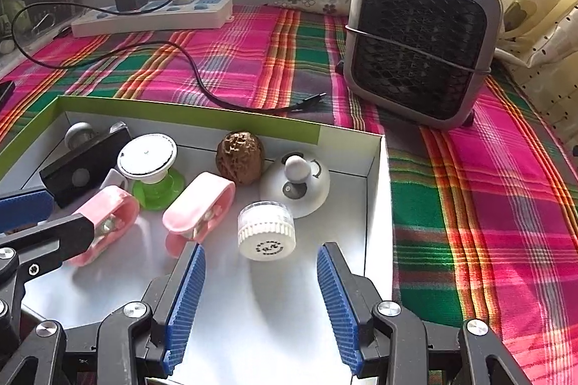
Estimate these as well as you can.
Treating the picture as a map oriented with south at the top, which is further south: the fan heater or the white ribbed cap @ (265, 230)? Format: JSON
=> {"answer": "the fan heater"}
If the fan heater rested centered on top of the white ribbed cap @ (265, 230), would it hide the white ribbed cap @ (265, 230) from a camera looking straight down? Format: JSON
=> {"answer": "yes"}
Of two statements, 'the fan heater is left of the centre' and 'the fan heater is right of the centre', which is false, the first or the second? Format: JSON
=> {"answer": "the first"}
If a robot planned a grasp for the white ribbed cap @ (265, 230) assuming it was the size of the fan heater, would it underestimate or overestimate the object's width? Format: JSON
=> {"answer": "overestimate"}
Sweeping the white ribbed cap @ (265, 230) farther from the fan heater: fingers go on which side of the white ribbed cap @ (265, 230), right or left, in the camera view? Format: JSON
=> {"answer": "right"}
